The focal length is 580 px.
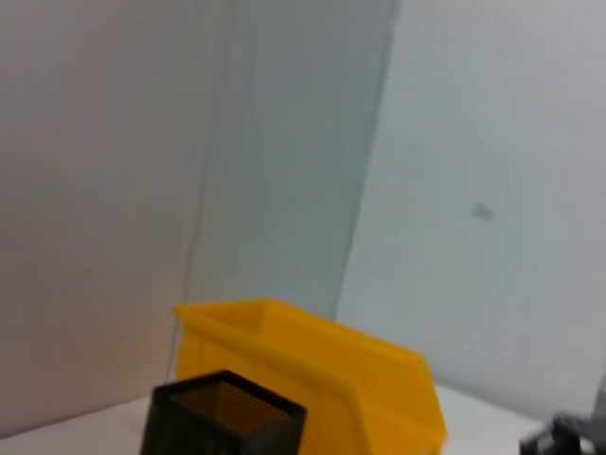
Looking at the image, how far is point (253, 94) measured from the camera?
65.4 cm

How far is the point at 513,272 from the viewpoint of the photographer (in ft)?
2.822

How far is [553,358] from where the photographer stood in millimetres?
836

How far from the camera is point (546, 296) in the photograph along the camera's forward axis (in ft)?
2.760

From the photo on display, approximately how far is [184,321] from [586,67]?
0.670m

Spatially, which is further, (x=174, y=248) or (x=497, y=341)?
(x=497, y=341)

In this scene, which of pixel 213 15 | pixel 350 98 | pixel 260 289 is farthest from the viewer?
pixel 350 98

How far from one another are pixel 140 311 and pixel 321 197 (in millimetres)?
359

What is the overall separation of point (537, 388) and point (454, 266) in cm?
20.9

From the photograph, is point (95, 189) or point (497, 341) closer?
point (95, 189)

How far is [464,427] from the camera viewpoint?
28.15 inches

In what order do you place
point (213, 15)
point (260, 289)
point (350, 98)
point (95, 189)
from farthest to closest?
point (350, 98), point (260, 289), point (213, 15), point (95, 189)

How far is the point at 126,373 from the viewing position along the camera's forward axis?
0.572 m

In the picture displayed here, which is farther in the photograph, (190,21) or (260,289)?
(260,289)

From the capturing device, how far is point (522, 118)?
2.806 ft

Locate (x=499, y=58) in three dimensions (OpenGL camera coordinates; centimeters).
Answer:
(30.2, 25.7, -86.9)

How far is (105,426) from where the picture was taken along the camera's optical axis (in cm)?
52.4

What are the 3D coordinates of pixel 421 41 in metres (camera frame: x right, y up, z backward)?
(0.198, 0.300, -0.920)

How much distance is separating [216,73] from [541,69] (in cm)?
50.8

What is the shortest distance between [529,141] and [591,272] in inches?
8.07

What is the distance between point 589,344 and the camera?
81.7 centimetres

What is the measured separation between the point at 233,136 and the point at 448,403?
461 mm

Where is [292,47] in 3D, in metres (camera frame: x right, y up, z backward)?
(-0.006, 0.221, -0.701)
